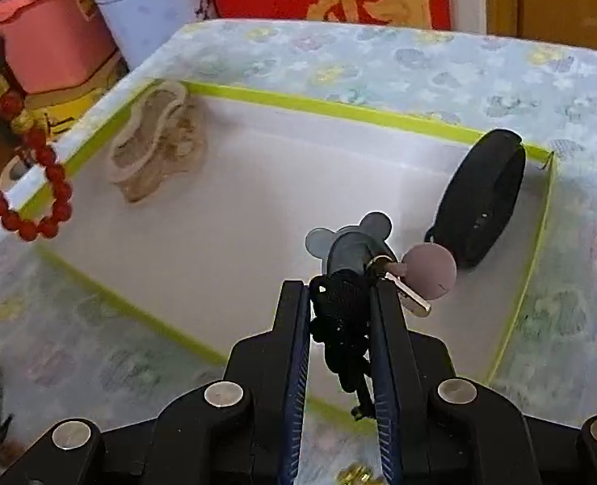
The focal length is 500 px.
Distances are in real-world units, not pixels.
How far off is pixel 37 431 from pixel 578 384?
25.3 centimetres

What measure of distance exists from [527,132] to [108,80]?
2.593 feet

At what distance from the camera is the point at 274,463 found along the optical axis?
72 mm

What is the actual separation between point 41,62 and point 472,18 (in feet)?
2.788

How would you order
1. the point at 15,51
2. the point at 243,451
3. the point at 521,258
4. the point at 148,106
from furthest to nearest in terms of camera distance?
the point at 15,51 > the point at 148,106 > the point at 521,258 > the point at 243,451

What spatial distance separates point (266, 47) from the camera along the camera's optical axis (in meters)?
0.401

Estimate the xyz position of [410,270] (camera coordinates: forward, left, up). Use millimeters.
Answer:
(126, -29, -7)

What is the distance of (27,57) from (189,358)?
0.803 m

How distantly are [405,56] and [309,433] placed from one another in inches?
10.78

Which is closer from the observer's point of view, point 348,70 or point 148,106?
point 148,106

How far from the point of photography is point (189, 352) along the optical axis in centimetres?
23.1

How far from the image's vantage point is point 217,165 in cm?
30.9

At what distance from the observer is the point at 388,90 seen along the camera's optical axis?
1.054ft

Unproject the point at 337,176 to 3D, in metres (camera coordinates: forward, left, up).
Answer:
(0.279, -0.022, 0.037)

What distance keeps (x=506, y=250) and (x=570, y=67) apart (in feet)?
0.565

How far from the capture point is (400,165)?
0.890 feet

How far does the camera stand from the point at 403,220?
24.8cm

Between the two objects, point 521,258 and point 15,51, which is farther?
point 15,51

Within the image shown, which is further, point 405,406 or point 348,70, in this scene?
point 348,70

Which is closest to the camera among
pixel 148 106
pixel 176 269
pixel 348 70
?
pixel 176 269

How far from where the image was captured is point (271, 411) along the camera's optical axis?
0.080 metres

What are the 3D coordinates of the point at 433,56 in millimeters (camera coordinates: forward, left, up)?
(338, -99, 136)

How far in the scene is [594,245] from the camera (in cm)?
21.2
